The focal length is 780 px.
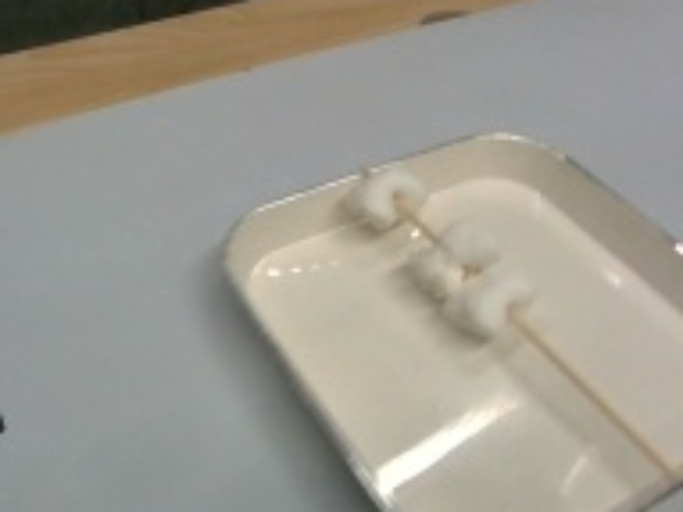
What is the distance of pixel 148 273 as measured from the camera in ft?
0.908

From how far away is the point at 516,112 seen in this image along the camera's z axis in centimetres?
37.0

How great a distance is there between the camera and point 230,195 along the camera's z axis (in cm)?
31.1

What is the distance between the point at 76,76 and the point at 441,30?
0.643 ft

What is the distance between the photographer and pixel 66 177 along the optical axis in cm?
31.0

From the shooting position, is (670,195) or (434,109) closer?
(670,195)

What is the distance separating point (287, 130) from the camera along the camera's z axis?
1.130 feet

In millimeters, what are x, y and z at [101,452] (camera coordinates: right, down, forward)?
(-70, 58, 225)

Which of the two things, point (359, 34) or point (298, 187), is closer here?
point (298, 187)

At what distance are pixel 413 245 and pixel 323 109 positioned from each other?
9.6cm

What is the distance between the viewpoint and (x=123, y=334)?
257 mm

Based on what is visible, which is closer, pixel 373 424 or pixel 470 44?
pixel 373 424

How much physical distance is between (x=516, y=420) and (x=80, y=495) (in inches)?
5.19

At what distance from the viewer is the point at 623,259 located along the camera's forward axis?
11.71 inches

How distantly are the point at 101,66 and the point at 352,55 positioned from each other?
13.4 cm

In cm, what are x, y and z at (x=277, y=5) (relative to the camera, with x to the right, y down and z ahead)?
(-4.0, -15.3, 46.8)

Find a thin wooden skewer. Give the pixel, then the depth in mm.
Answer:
(538, 345), 264 mm

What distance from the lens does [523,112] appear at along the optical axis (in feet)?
1.215
